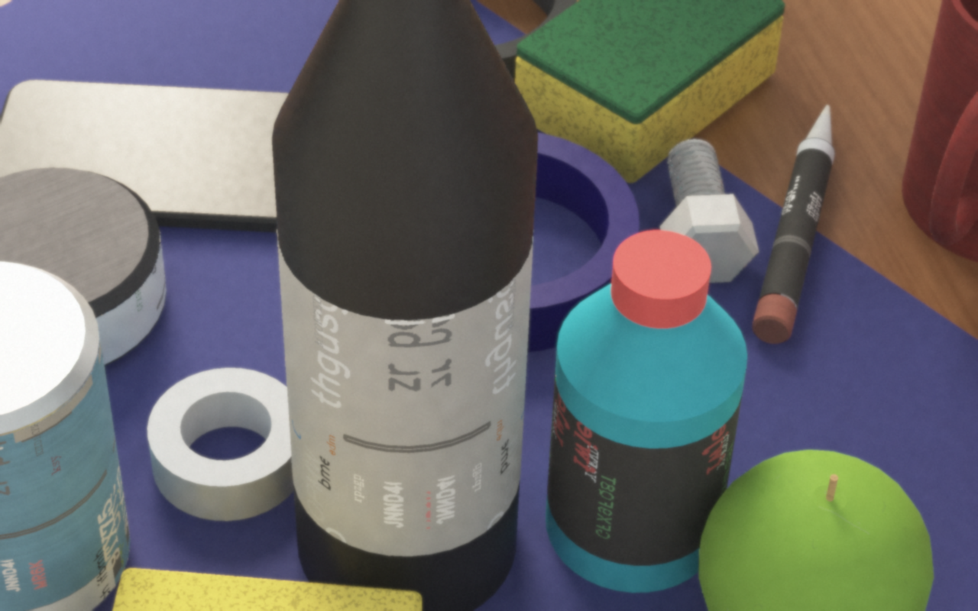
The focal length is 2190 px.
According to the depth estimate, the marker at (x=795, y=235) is thirty-three inches from the camera.
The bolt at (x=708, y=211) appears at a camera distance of thirty-three inches.
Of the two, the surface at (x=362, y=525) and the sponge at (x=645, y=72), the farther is the sponge at (x=645, y=72).
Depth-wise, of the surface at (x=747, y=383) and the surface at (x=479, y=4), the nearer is the surface at (x=747, y=383).
